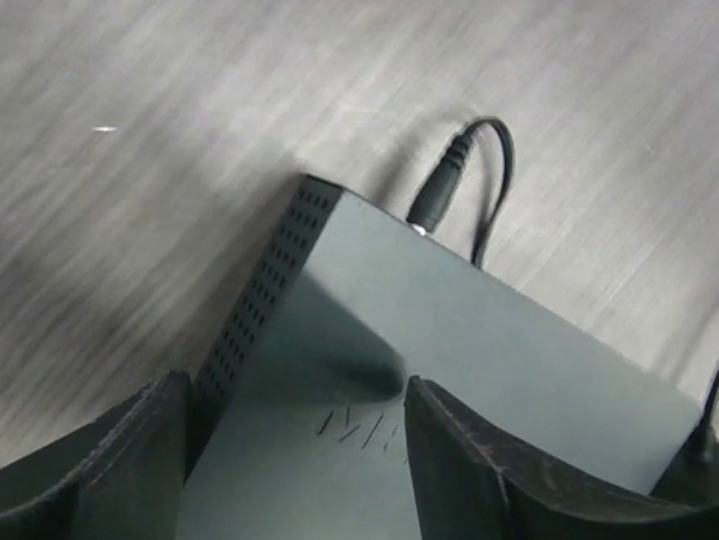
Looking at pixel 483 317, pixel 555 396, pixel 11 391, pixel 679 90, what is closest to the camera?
pixel 11 391

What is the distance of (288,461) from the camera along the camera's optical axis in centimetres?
14.6

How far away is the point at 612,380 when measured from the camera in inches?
7.53

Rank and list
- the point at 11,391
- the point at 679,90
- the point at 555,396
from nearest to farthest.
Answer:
the point at 11,391
the point at 555,396
the point at 679,90

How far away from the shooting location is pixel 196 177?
14.3cm

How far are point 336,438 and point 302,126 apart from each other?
7.8cm

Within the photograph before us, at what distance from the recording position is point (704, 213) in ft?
0.752

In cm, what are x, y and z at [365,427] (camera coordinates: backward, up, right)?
(-15.3, -4.0, 0.1)

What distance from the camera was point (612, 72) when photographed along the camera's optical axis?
0.192 m

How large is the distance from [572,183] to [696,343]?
0.337ft

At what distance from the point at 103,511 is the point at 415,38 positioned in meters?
0.131

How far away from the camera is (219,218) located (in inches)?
5.84

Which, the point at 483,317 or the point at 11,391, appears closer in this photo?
the point at 11,391

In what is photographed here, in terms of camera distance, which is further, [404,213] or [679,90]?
[679,90]

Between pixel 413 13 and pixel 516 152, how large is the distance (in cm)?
5.1

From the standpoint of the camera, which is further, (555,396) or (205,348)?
(555,396)

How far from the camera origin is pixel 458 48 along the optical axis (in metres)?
0.166

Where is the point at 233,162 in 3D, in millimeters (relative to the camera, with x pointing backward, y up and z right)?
(-146, 26, -30)

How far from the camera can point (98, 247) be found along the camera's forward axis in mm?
137

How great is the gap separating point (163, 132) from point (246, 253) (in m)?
0.035

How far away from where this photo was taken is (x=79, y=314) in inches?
5.46

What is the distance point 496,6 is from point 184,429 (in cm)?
13.3

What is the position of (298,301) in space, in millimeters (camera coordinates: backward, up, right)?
(-136, -7, -14)
